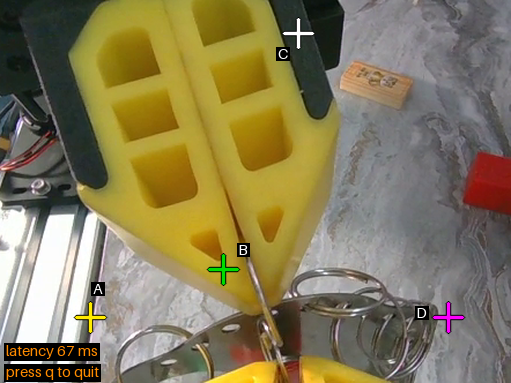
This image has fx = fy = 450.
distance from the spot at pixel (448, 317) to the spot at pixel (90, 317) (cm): 23.5
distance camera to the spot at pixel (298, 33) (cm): 8.7
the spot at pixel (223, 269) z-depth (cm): 8.2
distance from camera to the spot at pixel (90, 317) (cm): 30.4
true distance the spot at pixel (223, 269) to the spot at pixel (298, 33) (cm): 4.7
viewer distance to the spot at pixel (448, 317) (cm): 28.1
